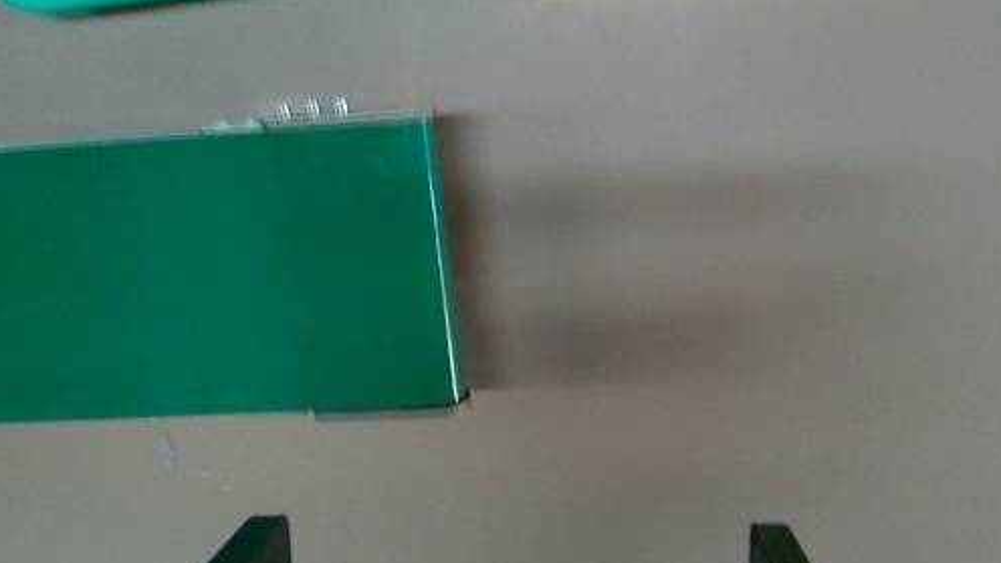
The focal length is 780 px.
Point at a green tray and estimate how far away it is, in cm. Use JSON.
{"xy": [231, 273], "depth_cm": 39.6}
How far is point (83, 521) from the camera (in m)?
0.526
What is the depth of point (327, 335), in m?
0.403
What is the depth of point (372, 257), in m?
0.392
